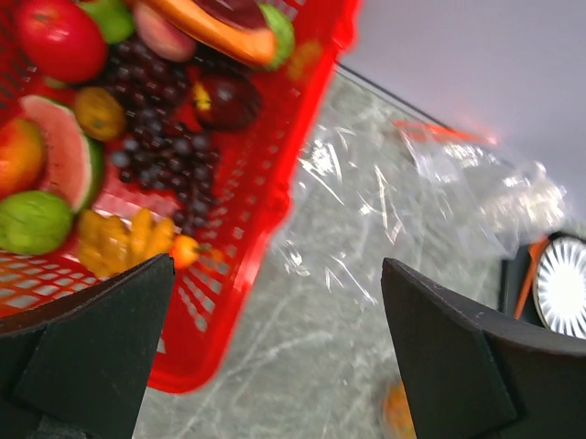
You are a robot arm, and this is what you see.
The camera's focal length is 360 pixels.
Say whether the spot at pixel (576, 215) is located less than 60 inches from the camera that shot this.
Yes.
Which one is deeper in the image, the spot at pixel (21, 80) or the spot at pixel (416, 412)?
spot at pixel (21, 80)
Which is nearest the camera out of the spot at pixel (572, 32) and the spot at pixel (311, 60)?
spot at pixel (311, 60)
